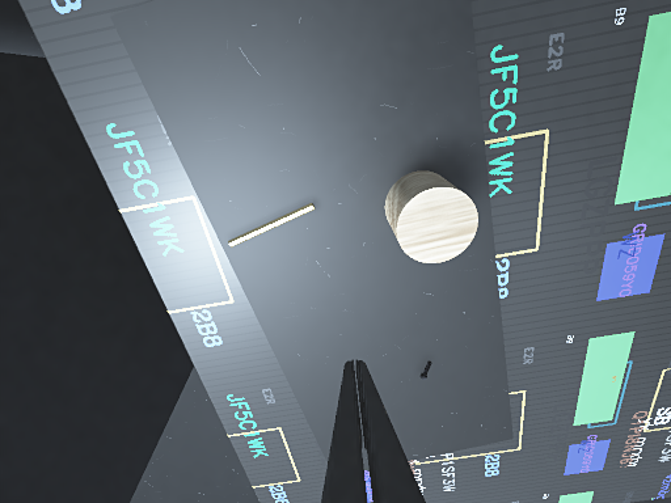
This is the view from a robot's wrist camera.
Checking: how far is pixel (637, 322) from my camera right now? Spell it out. three hundred twenty millimetres
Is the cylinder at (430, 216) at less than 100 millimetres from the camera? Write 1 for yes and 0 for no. 0
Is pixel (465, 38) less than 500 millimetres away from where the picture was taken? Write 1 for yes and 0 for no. 1
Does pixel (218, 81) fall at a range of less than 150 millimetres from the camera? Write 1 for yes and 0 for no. 0
